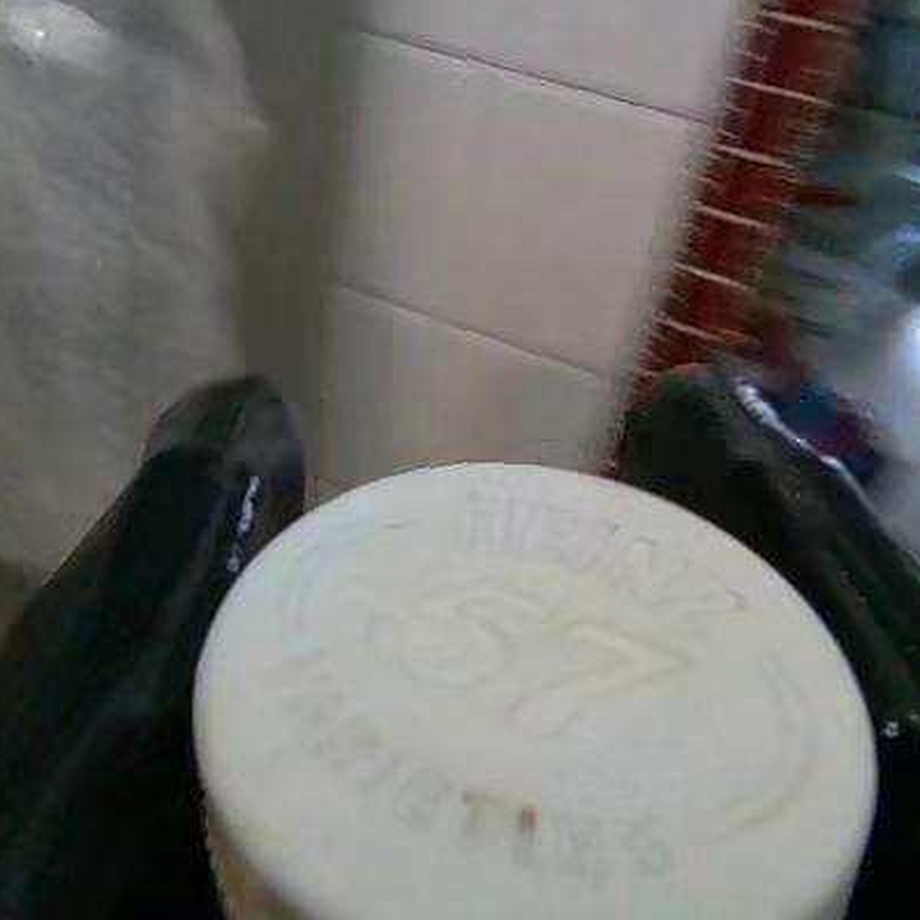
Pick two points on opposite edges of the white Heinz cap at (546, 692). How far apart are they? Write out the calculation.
Actual size ~ 4.1 cm
Edge pixels: (197, 692), (858, 692)
Size in the image = 858 - 197 = 661 px
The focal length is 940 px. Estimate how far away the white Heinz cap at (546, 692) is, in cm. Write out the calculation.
Distance from the camera = focal length * actual size / size in the image = 940 * 4.1 / 661 = 5.8 cm
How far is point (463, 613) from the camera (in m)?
0.061
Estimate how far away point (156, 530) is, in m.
0.067
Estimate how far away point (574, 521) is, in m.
0.067
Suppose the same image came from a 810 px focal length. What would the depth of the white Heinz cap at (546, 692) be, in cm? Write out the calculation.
Distance from the camera = focal length * actual size / size in the image = 810 * 4.1 / 661 = 5.0 cm
